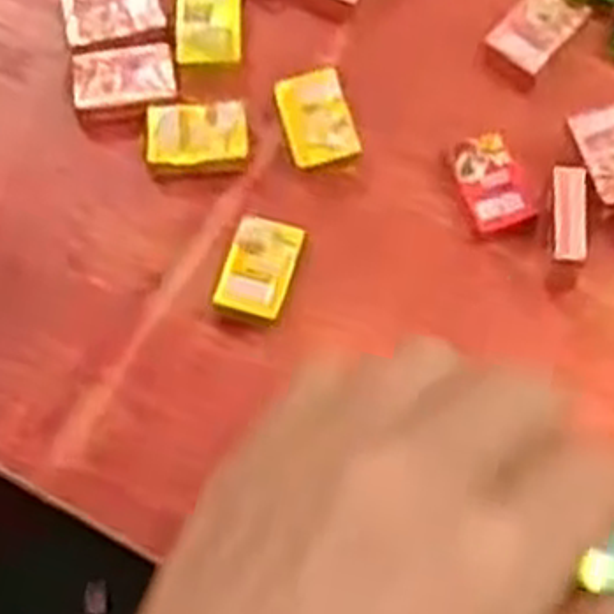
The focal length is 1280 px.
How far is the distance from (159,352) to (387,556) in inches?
4.76

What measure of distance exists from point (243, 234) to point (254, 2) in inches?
2.67

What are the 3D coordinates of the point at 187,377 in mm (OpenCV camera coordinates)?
(-29, 17, 314)

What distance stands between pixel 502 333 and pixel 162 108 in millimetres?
104

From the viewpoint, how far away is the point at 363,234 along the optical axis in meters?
0.325

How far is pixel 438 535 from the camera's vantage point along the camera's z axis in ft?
0.687

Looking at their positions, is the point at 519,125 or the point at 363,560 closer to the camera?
the point at 363,560

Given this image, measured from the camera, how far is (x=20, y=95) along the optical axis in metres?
0.347

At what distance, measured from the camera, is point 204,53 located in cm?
34.2

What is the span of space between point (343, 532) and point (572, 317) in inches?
4.88

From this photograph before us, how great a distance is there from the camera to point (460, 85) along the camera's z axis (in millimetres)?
337

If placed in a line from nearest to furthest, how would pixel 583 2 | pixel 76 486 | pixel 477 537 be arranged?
pixel 477 537, pixel 76 486, pixel 583 2

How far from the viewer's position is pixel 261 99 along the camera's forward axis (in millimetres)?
338

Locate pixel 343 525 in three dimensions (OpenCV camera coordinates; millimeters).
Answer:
(6, 37, 218)

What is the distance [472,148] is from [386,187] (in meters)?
0.024

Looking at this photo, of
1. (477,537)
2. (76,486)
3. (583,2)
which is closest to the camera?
(477,537)

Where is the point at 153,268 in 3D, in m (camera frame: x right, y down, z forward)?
(-0.038, -0.009, 0.326)

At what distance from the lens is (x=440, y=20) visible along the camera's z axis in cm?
34.3

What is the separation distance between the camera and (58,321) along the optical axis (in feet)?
1.054

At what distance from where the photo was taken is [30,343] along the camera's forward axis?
0.320 meters

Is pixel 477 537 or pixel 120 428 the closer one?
pixel 477 537

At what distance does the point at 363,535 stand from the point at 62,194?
156mm
